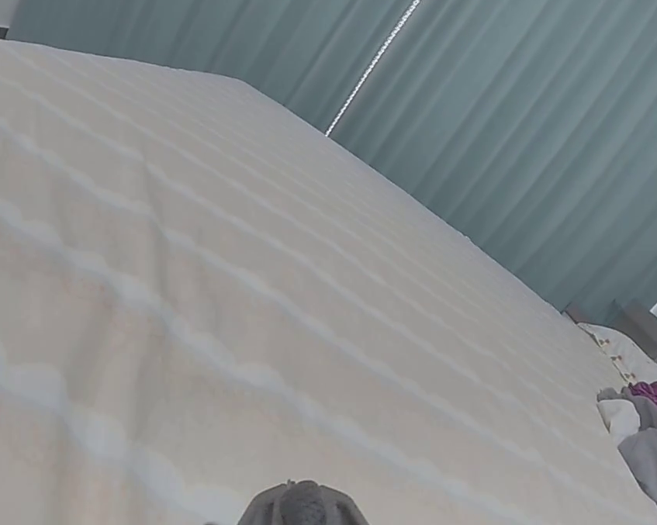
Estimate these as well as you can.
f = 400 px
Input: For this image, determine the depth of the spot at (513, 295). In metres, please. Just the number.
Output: 0.934
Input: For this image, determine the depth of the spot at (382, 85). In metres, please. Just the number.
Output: 1.511
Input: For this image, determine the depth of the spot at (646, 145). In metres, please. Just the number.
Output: 1.442
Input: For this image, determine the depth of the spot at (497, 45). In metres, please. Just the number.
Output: 1.406
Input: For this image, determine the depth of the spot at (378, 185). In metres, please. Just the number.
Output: 0.980
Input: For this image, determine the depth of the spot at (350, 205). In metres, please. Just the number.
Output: 0.622
